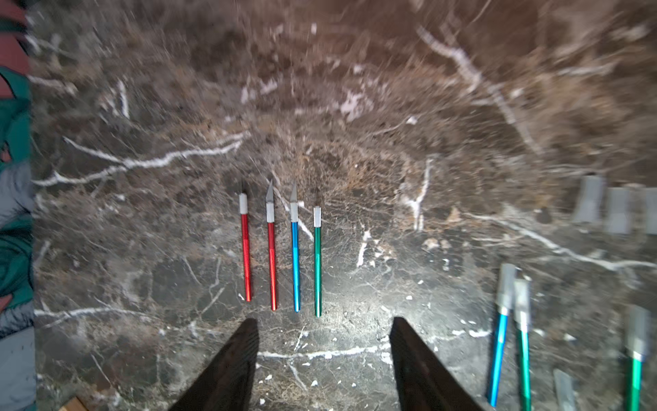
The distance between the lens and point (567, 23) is 217 mm.
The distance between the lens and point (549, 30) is 219 mm.
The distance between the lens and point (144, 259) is 284 mm.
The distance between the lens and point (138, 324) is 290 mm.
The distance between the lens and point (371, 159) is 246 mm.
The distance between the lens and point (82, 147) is 284 mm.
